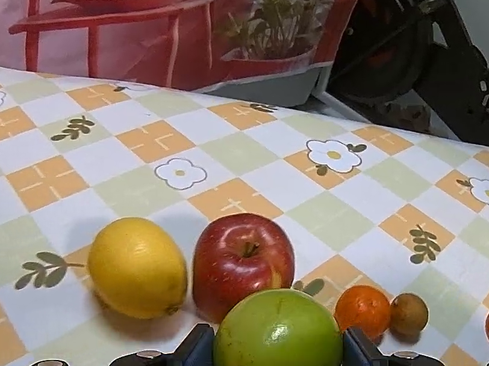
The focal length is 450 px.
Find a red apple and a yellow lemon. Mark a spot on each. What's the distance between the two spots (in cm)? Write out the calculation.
Red apple: pixel (242, 252), depth ≈ 25.2 cm
Yellow lemon: pixel (135, 266), depth ≈ 24.0 cm
Offset in the image plane ≈ 5.9 cm
Depth offset = 25.2 - 24.0 = 1.2 cm
Total distance = √(offset in the image plane² + depth offset²) = √(5.9² + 1.2²) = 6.0 cm
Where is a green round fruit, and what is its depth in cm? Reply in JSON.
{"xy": [276, 355], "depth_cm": 13.2}
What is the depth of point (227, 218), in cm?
26.5
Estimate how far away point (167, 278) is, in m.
0.246
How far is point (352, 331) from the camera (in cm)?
14.2
